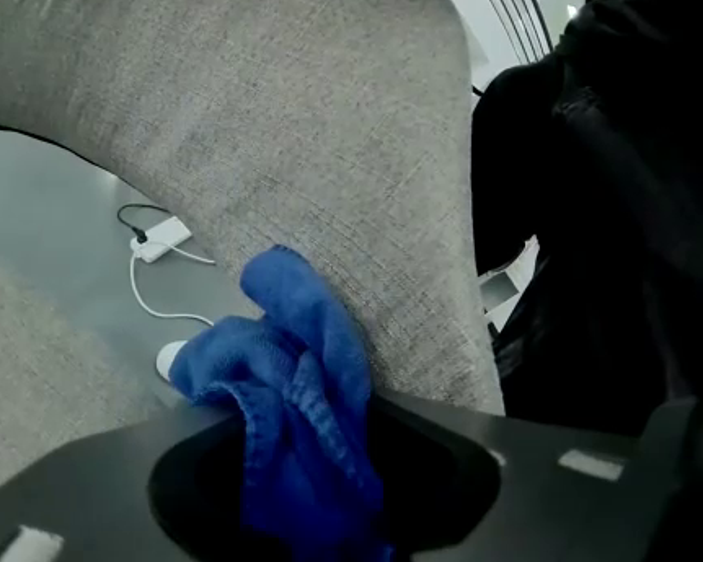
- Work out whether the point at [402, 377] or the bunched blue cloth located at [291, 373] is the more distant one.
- The point at [402, 377]
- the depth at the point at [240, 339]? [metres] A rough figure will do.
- Approximately 0.10 metres
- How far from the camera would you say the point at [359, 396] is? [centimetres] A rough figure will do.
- Approximately 9 centimetres
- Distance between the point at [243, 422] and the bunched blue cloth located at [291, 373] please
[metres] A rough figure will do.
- Approximately 0.03 metres
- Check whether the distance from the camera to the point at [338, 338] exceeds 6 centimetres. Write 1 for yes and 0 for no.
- 1
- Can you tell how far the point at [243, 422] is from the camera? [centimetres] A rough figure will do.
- Approximately 7 centimetres
